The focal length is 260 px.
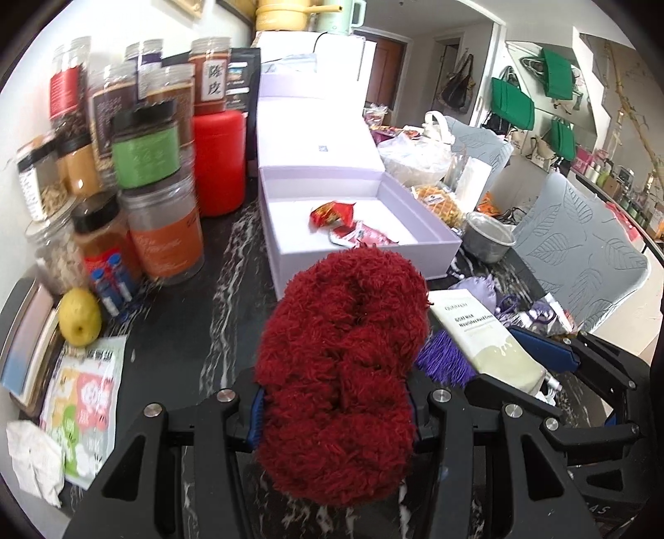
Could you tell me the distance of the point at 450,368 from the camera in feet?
0.698

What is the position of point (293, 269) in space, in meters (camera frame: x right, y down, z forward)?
(-0.034, -0.010, 0.231)

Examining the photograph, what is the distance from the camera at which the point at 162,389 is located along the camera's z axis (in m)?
0.161

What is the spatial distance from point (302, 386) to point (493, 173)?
32.14 inches

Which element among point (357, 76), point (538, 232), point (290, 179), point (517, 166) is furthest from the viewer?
point (517, 166)

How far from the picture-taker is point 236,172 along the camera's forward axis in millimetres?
326

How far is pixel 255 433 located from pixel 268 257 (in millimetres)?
249

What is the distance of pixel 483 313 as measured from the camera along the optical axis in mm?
133

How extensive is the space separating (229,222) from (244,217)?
0.026 meters

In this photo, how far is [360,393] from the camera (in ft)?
0.226

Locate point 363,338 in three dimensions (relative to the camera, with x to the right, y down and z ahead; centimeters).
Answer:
(1.0, 1.8, 7.9)

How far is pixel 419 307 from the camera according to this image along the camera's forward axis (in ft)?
0.294

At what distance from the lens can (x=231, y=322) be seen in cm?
22.3

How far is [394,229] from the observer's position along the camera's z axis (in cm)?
38.0

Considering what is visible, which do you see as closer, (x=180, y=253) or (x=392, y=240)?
(x=180, y=253)

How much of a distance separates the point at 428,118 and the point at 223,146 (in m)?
0.538

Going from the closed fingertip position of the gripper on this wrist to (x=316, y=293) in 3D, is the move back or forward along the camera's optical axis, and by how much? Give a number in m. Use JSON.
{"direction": "back", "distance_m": 0.037}

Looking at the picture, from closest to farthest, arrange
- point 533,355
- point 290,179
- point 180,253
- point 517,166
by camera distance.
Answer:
1. point 533,355
2. point 180,253
3. point 290,179
4. point 517,166

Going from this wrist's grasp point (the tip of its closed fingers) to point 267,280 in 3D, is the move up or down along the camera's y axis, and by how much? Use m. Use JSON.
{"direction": "up", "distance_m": 0.035}

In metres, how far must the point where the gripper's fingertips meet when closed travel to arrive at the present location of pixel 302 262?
0.113

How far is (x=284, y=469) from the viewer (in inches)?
2.37

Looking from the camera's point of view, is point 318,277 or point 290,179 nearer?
point 318,277

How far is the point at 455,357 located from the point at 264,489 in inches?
8.01

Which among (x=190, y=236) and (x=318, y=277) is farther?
(x=190, y=236)

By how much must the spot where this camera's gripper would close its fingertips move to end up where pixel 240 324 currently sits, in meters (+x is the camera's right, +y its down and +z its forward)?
(-0.084, 0.006, 0.093)

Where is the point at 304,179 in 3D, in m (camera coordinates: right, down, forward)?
(-0.042, -0.165, 0.391)

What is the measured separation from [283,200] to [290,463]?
392 millimetres
